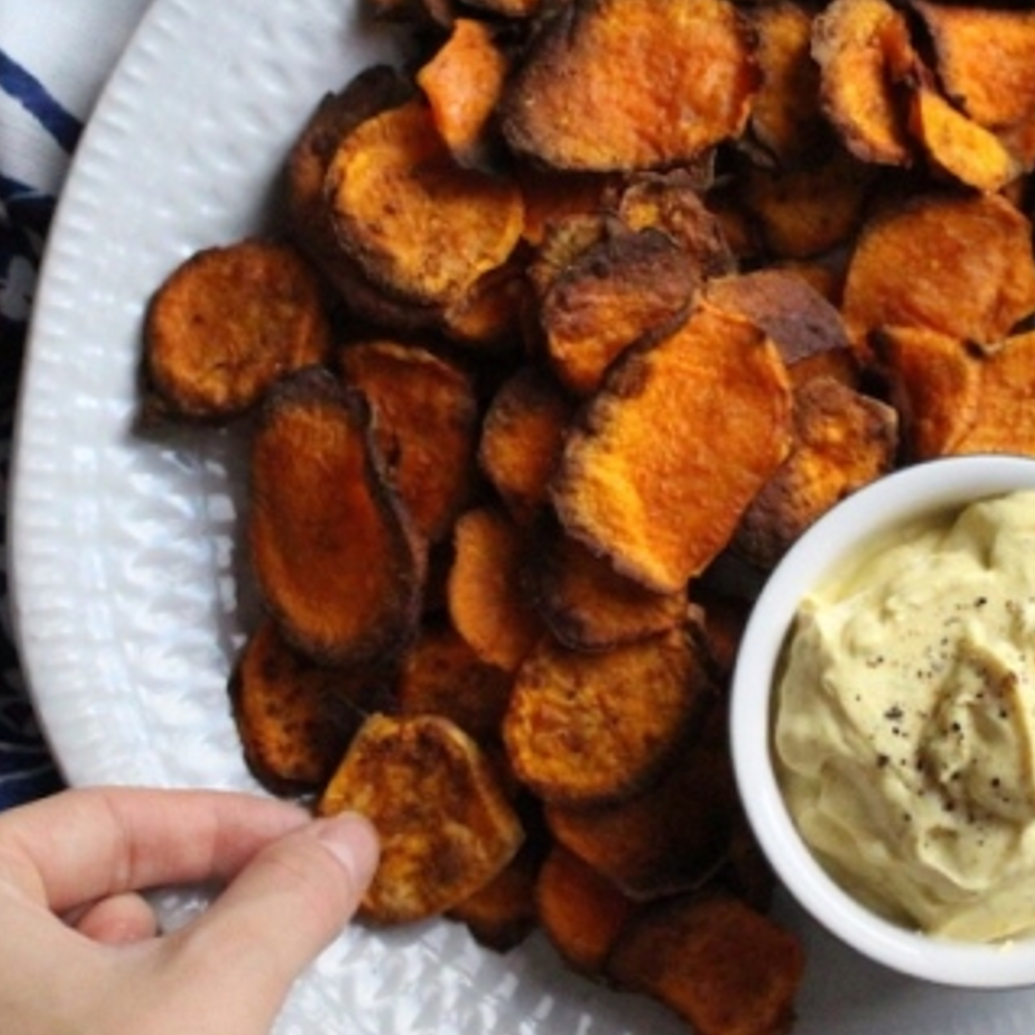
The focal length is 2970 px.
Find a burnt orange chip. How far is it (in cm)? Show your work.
Location: (329, 527)
Endpoints: (293, 374), (361, 660)
Span in pixels = √((361 - 293)² + (660 - 374)²) = 294 px
Physical span ≈ 5.4 cm
Depth = focal length · physical span / span in pixels = 2970 · 5.4 / 294 = 54.6 cm
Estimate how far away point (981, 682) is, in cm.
47.6
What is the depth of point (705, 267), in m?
0.54
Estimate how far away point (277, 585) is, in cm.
55.1
